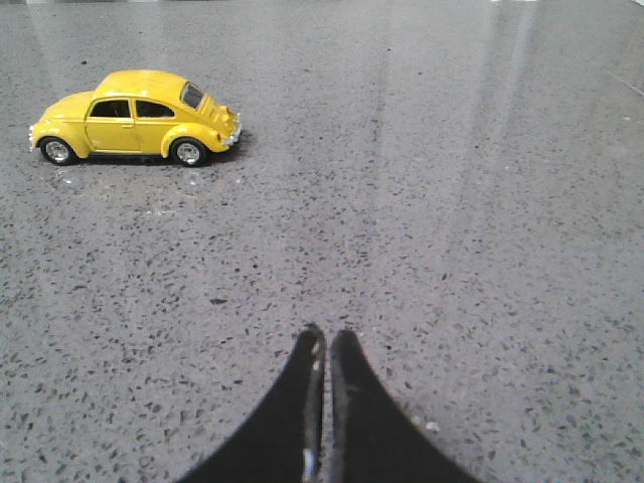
**Question:** Find the real distance, not the image one, between pixel (3, 364) and pixel (10, 384).
**Answer:** Around 0.010 metres, point to point.

**Question:** How far is pixel (3, 364) from me, looking through this camera?
**Answer:** Roughly 0.165 metres.

**Question:** Give the depth of pixel (572, 93) relative to the camera.
**Answer:** Somewhere near 0.360 metres.

**Question:** Can you estimate how far pixel (456, 355) is from pixel (549, 311)?
**Answer:** Looks like 0.045 metres.

**Question:** Where along the depth axis is pixel (456, 355), counting from the camera?
**Answer:** Pixel (456, 355) sits about 0.170 metres away.

**Question:** Can you tell how far pixel (26, 338) is from the camera?
**Answer:** It's about 0.174 metres away.

